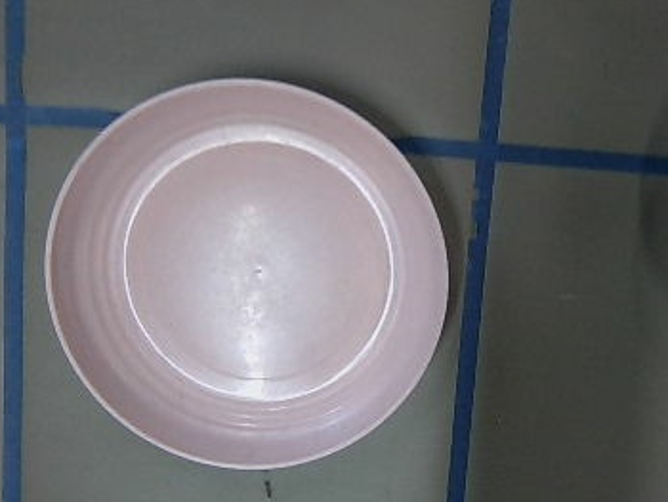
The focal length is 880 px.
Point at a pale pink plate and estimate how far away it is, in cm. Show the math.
Pixel: (245, 260)
Endpoints: (104, 132), (387, 415)
Apparent size = √((387 - 104)² + (415 - 132)²) = 400 px
Actual size ≈ 20.4 cm
Depth = focal length × actual size / apparent size = 880 × 20.4 / 400 = 44.9 cm
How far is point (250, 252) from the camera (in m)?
0.470
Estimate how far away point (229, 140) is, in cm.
45.8
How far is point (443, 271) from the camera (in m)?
0.462
